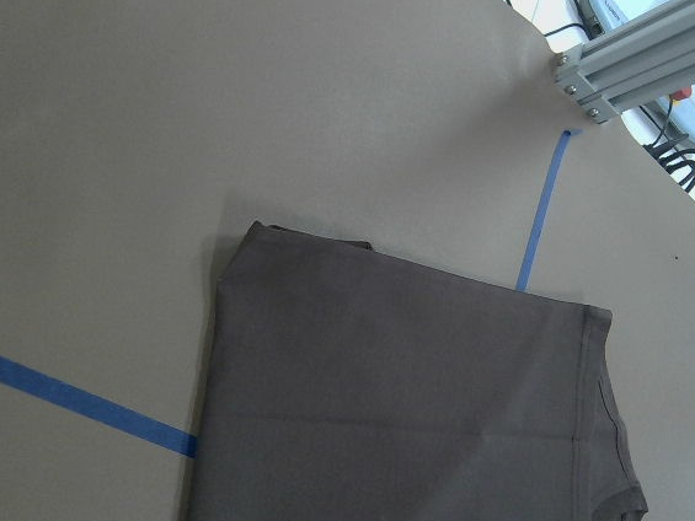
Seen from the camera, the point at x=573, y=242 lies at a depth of 47 cm.
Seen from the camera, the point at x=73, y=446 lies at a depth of 26 cm.
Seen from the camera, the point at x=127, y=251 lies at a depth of 29 cm.
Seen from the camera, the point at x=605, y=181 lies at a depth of 51 cm.
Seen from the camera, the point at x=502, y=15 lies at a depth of 47 cm.
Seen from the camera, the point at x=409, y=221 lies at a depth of 38 cm.
